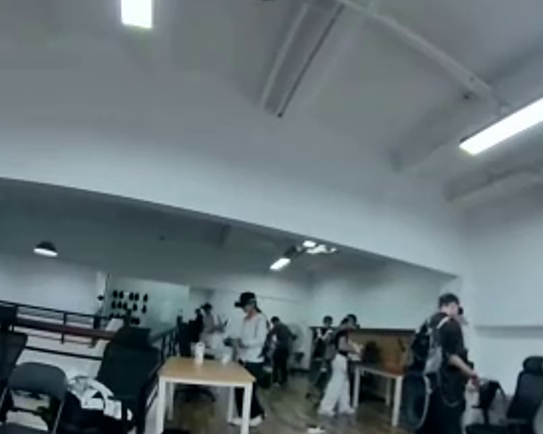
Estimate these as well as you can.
### How far back from the lens is the spot at x=128, y=339? Don't use digits.
two hundred eight centimetres

### Estimate the distance that separates the spot at x=446, y=104 and the spot at x=255, y=82. Don't use digits.
one hundred eighty-four centimetres

### From the camera, how far is the spot at x=255, y=82? Don't use digits.
three hundred four centimetres

### is the camera less than 400 centimetres away from the spot at x=460, y=36
Reply YES or NO.
YES

### What's the length of the vector from the spot at x=540, y=415 to the spot at x=518, y=160? Don't use digits.
two hundred eighty-three centimetres

### Please give distance of the spot at x=460, y=36 from the spot at x=128, y=339. Don't use digits.
three hundred forty-one centimetres

### Could you estimate how far the spot at x=540, y=415 is from the camera? Don't use digits.
one hundred eighty-nine centimetres

